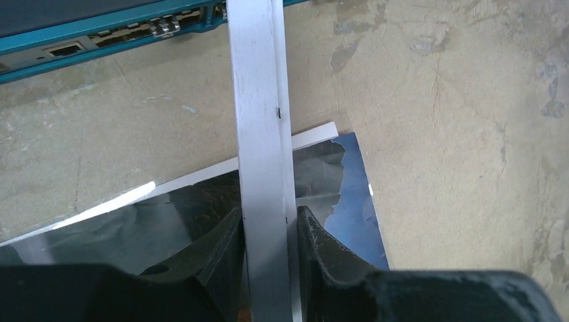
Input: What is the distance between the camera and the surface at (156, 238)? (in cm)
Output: 17.8 cm
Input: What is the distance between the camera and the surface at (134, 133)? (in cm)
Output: 17.3 cm
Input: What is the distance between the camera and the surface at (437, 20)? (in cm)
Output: 24.2 cm
